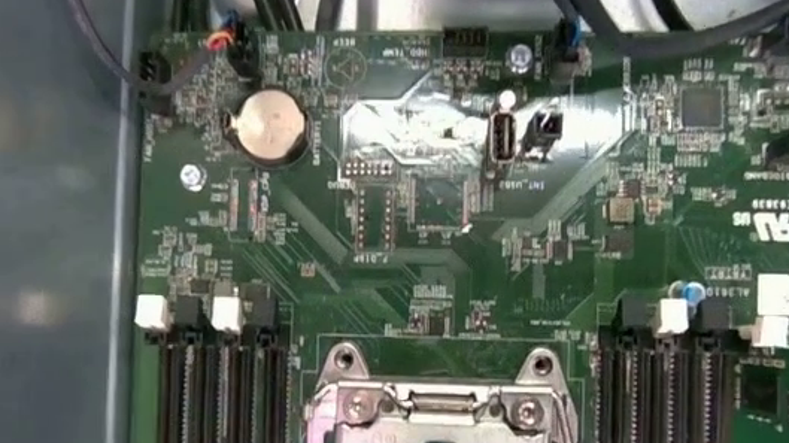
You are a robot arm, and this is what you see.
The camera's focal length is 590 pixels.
Set the gripper width for the chip near (700,109): how wide is it in centimeters? Roughly is fine. Answer: I'd estimate 1 centimeter.
Give me the depth of the chip near (700,109). I need it in centimeters. Roughly is fine. Answer: Looks like 17 centimeters.
